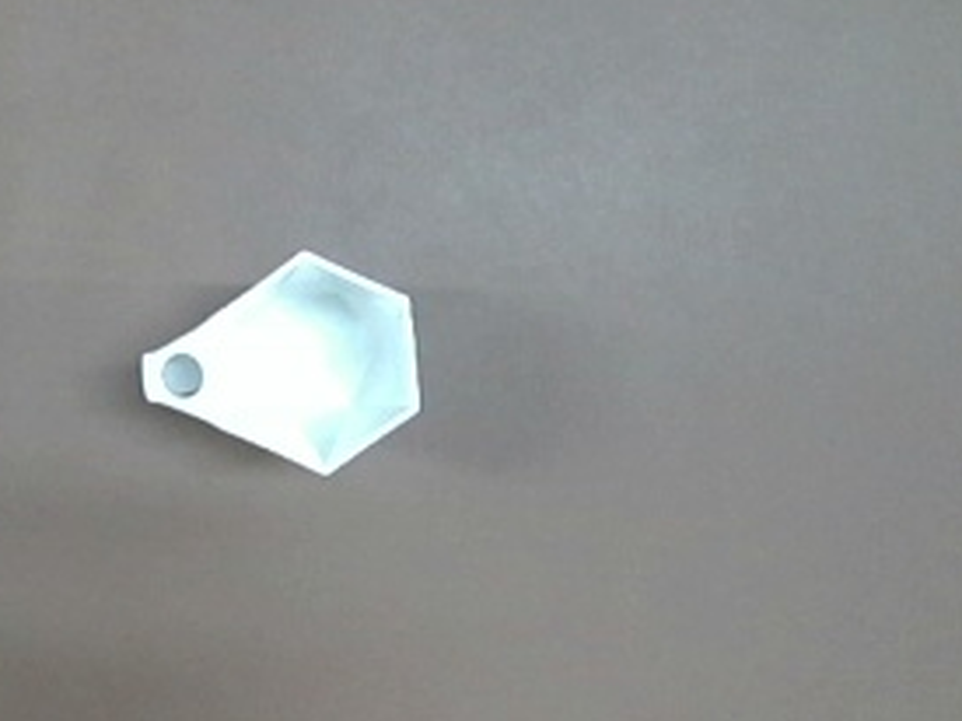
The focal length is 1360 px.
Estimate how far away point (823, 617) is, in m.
0.628
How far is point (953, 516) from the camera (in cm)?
62.0
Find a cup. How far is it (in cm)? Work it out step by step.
Pixel: (309, 362)
Opposite edges: (212, 319), (417, 408)
Size in the image = sqrt((417 - 212)**2 + (408 - 319)**2) = 223 px
Real size ~ 9.7 cm
Depth = focal length * real size / size in the image = 1360 * 9.7 / 223 = 59.2 cm
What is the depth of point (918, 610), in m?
0.627
